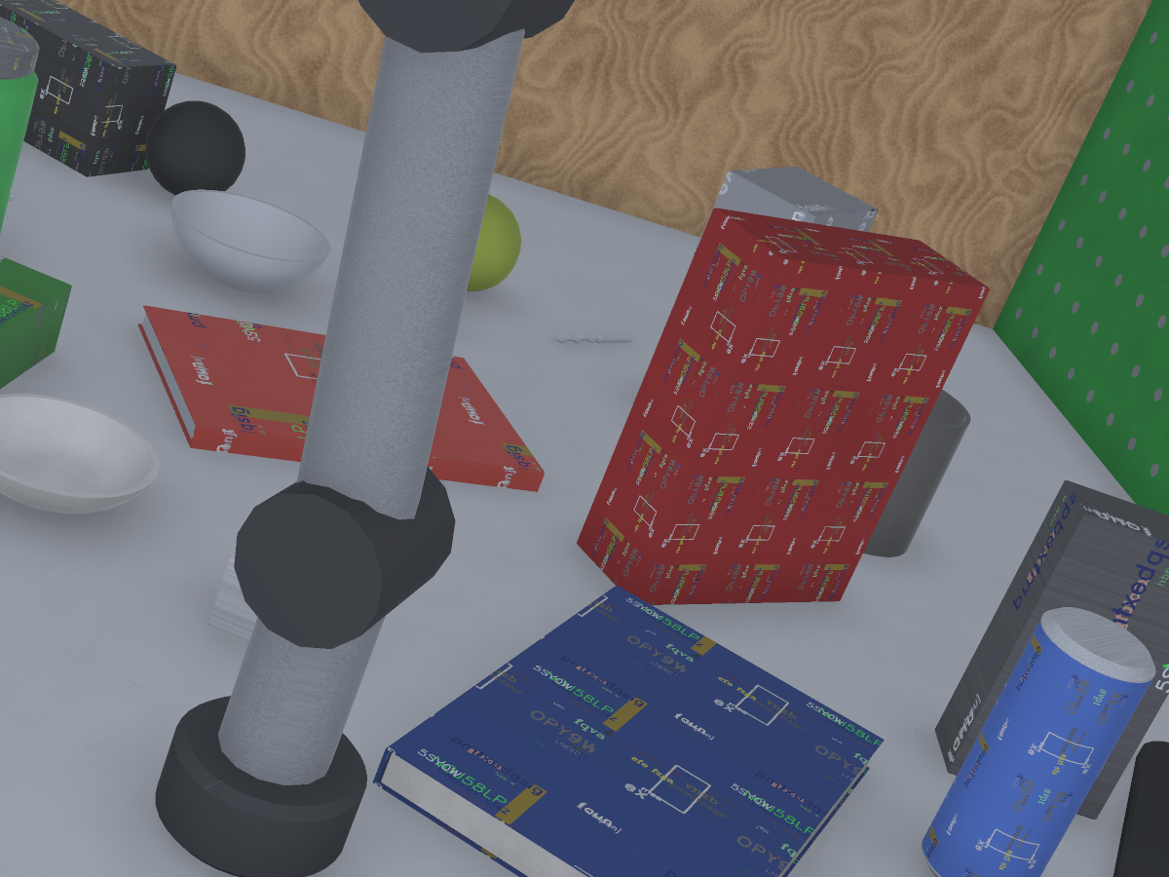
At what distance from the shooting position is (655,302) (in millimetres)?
1431

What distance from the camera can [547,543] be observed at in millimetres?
999

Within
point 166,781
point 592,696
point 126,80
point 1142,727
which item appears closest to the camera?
point 166,781

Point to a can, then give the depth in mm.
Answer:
(1039, 747), 796 mm

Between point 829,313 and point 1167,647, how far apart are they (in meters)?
0.232

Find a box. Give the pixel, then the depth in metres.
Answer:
(777,412), 0.949 metres

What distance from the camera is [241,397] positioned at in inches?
39.09

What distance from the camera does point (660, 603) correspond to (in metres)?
0.980

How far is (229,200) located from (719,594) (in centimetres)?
43.4

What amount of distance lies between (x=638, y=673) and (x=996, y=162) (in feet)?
3.009

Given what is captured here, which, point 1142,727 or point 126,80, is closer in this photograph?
point 1142,727

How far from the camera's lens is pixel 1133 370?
1466 millimetres

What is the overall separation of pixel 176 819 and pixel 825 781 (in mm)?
311

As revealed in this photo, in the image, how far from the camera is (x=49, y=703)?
0.722 m

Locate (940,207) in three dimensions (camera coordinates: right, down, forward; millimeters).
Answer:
(318, -207, 1656)

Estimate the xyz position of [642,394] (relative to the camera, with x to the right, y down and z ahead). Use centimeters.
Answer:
(3.0, -2.3, 97.1)

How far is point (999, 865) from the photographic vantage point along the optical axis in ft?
2.683

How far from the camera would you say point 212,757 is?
0.669 m

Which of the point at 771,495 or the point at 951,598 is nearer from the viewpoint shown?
the point at 771,495
